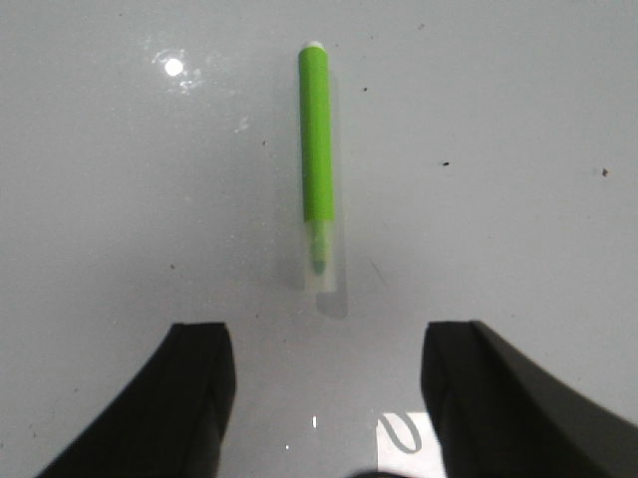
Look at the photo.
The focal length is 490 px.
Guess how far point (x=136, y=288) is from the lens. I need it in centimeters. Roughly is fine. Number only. 25
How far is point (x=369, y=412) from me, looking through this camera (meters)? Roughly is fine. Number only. 0.24
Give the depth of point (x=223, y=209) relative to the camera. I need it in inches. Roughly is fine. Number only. 10
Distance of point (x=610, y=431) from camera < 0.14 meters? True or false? true
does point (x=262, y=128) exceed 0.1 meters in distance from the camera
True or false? true
